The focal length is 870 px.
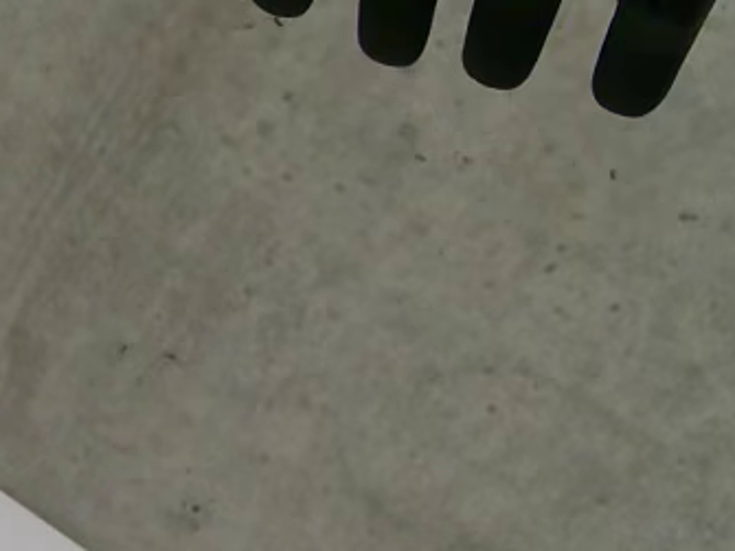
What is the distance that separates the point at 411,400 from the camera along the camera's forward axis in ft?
2.09

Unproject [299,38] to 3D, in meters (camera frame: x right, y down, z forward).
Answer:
(-0.052, -0.175, 0.653)

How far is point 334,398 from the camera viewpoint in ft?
2.10

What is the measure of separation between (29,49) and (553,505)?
0.53 meters

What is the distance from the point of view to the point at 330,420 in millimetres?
641

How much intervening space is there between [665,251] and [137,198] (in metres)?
0.39

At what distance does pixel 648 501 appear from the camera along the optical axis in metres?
0.62

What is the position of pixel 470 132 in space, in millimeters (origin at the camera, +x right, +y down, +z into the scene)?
(71, -101, 641)

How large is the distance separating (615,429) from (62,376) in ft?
1.36

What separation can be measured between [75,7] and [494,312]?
39.8cm

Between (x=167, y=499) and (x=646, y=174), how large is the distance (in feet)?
1.38

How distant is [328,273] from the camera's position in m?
0.65

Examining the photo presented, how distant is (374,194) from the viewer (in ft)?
2.12

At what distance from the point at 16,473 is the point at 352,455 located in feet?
0.89

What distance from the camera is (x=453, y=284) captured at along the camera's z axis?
63.8 cm

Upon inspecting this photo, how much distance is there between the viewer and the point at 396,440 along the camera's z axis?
2.090 ft

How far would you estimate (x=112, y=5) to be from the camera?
66.5 centimetres

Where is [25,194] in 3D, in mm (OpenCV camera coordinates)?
(-272, -65, 665)
